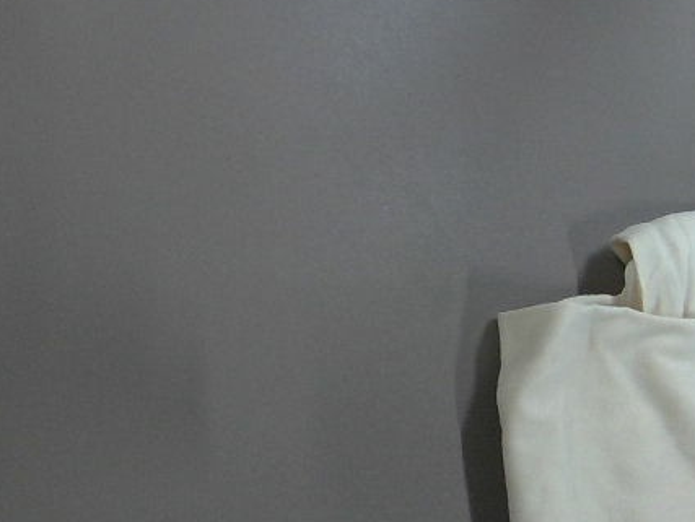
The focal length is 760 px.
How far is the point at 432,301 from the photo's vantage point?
0.280 metres

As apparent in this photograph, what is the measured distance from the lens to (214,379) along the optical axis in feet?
0.796

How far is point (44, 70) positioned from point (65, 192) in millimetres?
45

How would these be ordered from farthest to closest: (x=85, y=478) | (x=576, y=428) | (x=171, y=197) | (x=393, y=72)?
(x=393, y=72), (x=576, y=428), (x=171, y=197), (x=85, y=478)

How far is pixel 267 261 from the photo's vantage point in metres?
0.261

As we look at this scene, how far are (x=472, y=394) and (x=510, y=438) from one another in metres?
0.019

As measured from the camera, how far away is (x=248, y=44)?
0.282 m

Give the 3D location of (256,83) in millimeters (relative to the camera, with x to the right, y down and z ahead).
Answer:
(-34, -66, 279)

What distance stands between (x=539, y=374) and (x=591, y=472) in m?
0.038

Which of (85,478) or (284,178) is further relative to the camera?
(284,178)

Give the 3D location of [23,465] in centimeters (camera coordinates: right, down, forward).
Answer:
(-9.3, 5.9, 21.5)

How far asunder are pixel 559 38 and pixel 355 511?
223 mm

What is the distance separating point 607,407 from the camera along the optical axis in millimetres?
286

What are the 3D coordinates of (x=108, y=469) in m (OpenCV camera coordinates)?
(-0.071, 0.062, 0.224)

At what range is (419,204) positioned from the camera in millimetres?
290

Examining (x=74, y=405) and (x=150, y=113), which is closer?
(x=74, y=405)

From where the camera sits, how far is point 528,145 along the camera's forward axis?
12.49 inches

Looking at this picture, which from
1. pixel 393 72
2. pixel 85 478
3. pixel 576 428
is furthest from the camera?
pixel 393 72

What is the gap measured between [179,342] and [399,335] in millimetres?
78

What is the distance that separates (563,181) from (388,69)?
8.7 cm

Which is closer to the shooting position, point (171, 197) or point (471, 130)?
point (171, 197)

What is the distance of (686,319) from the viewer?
1.011 feet

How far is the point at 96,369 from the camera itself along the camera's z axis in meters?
0.230
